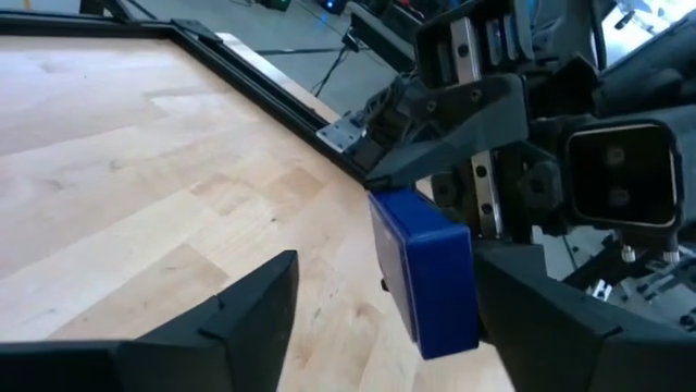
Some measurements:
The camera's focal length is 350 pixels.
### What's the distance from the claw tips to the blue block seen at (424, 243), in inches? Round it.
About 1 inch from the blue block seen at (424, 243).

